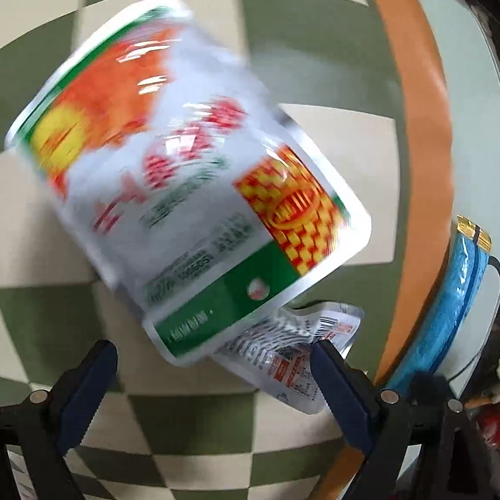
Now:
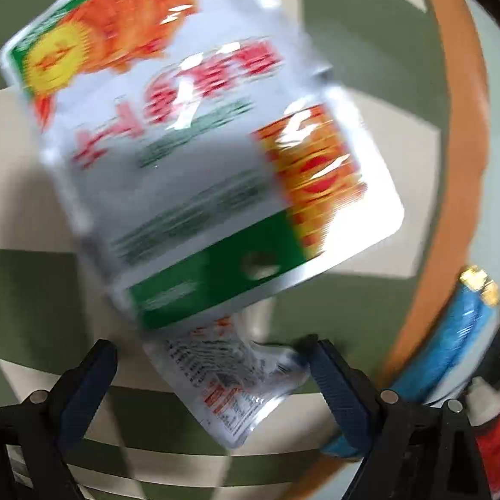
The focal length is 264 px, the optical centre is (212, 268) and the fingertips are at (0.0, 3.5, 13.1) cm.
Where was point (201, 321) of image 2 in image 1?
[223, 340]
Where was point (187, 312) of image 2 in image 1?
[207, 336]
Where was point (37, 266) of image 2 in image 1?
[62, 298]
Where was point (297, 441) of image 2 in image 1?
[317, 430]
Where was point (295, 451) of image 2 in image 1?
[317, 441]
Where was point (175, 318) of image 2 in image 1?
[199, 342]
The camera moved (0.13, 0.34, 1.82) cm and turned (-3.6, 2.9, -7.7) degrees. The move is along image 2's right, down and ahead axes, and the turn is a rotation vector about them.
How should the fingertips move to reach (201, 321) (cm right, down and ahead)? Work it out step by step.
In image 1: (223, 340)
Lens distortion: small
Corrected for the turn = (223, 340) rotated by (3.6, -2.9, 7.7) degrees = (201, 322)
Disparity in y = 322 - 321 = 1 px, too small to triangulate
Depth ~ 11.4 cm
Right of the camera = (x - centre x) * depth / focal length = (201 - 212) * 11.4 / 264 = -0.5 cm
Down from the camera = (y - centre y) * depth / focal length = (321 - 268) * 11.4 / 264 = 2.3 cm
From the fingertips = (right, down, depth) - fingertips = (-0.5, 2.3, 11.4) - (0.0, 3.5, 13.1) = (-0.5, -1.2, -1.7) cm
If I closed now, would that point be between the fingertips? maybe
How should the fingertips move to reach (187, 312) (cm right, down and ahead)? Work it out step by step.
In image 1: (207, 336)
Lens distortion: small
Corrected for the turn = (207, 336) rotated by (3.6, -2.9, 7.7) degrees = (186, 317)
Disparity in y = 317 - 312 = 5 px, too small to triangulate
Depth ~ 11.3 cm
Right of the camera = (x - centre x) * depth / focal length = (187 - 212) * 11.3 / 264 = -1.1 cm
Down from the camera = (y - centre y) * depth / focal length = (312 - 268) * 11.3 / 264 = 1.9 cm
From the fingertips = (right, down, depth) - fingertips = (-1.1, 1.9, 11.3) - (0.0, 3.5, 13.1) = (-1.1, -1.6, -1.8) cm
If I closed now, would that point be between the fingertips? no
